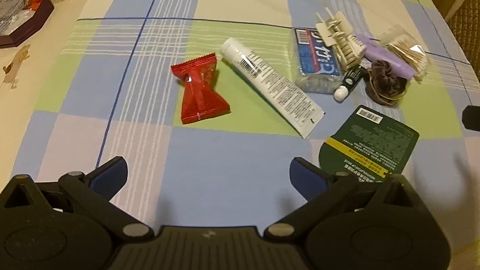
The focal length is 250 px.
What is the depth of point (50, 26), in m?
0.74
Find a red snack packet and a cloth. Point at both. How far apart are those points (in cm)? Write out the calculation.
Red snack packet: at (201, 103), depth ≈ 24.2 cm
Cloth: at (159, 10), depth ≈ 35.1 cm
Offset in the image plane ≈ 15.3 cm
Depth offset = 35.1 − 24.2 = 10.9 cm
Total distance = √(offset in the image plane² + depth offset²) = √(15.3² + 10.9²) = 18.8 cm
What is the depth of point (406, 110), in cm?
25.1
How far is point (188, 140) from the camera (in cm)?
24.2
